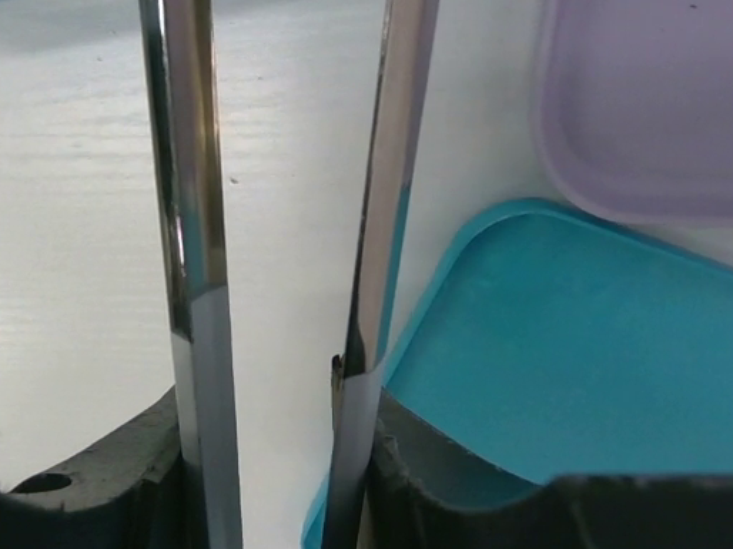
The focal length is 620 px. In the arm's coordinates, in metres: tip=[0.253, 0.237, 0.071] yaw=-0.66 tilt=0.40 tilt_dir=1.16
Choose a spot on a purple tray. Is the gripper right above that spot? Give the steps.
Purple tray: at (712, 121)
Going straight down, the gripper lands at: (299, 253)
Offset right in the image: about 0.113 m
Offset up in the image: about 0.048 m
Image right, in the arm's axes = (cos(yaw), sin(yaw)) = (cos(-0.66), sin(-0.66)) = (0.790, -0.613)
Image up, in the arm's axes = (-sin(yaw), cos(yaw)) = (0.613, 0.790)
Move = offset right * image right + offset up * image up = 0.113 * (0.790, -0.613) + 0.048 * (0.613, 0.790) = (0.119, -0.031) m
New position = tip + move = (0.253, 0.237) + (0.119, -0.031) = (0.372, 0.206) m
Length of the move = sqrt(0.119^2 + (-0.031)^2) = 0.123 m
Lined up (within 0.02 m)? 0.123 >= 0.02, so no
